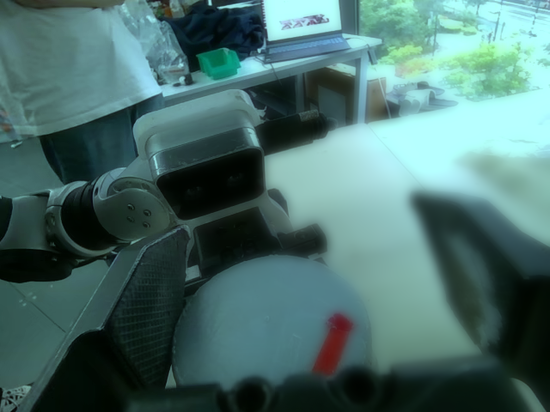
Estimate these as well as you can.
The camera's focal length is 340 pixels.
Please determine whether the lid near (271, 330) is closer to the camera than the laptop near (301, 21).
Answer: Yes
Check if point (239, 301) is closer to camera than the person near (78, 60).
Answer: Yes
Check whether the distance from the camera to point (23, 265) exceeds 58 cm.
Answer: No
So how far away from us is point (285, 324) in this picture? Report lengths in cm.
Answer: 8.1 cm
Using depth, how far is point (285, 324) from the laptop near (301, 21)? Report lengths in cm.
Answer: 156.3 cm
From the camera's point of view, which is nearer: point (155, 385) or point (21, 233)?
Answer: Point (155, 385)
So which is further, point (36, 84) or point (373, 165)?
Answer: Point (36, 84)
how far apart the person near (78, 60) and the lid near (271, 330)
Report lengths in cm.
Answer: 98.5 cm
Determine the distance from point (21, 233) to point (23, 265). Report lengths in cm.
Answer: 2.7 cm
